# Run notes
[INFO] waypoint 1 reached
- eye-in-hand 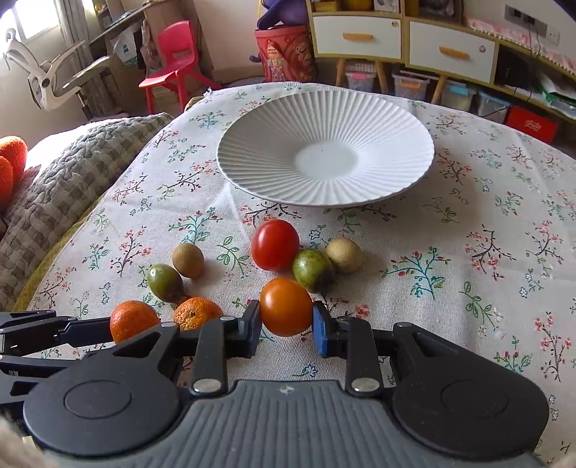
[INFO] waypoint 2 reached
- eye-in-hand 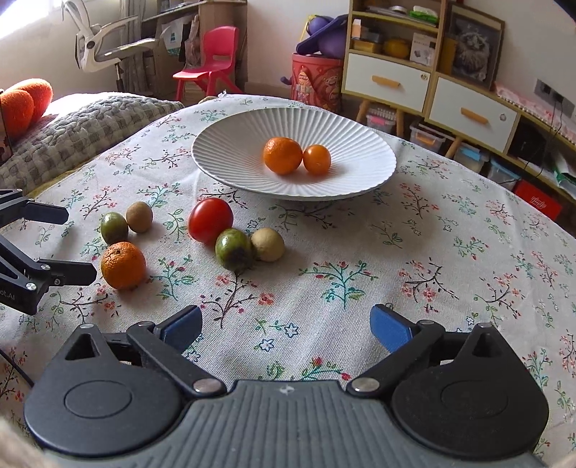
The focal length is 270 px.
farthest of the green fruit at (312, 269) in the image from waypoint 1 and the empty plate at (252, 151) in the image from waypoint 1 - the empty plate
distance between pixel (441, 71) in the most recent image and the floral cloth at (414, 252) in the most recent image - 105 cm
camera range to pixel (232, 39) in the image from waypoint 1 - 120 cm
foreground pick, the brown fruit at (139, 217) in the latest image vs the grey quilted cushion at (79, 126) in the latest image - the brown fruit
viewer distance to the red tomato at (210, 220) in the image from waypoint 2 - 19 cm
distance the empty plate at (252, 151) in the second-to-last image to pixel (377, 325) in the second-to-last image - 20 cm
